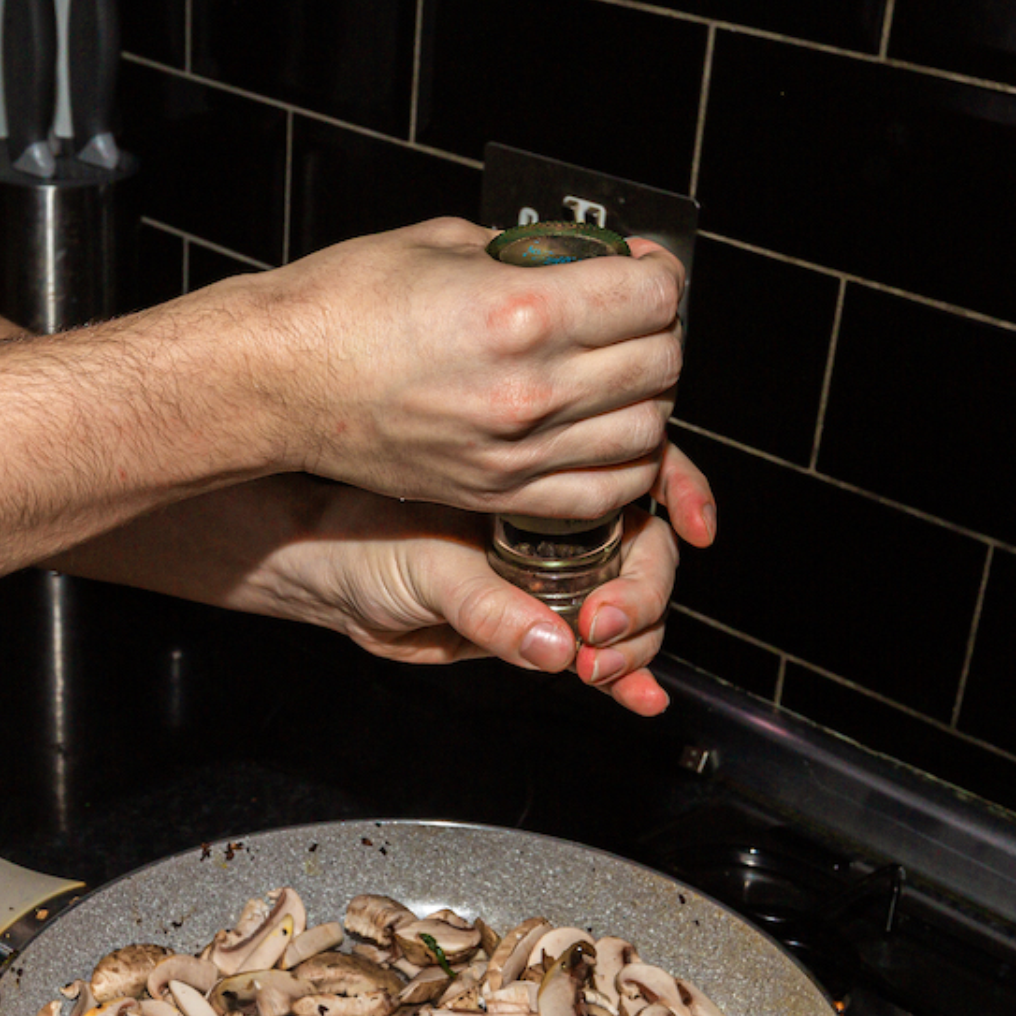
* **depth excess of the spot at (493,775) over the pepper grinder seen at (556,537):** 0.28 metres
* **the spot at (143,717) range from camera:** 1.16 metres
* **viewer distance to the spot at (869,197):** 1.09 metres
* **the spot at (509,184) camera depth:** 1.20 metres
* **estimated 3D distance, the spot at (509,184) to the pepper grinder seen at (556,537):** 0.40 metres
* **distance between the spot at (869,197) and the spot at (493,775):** 0.29 metres
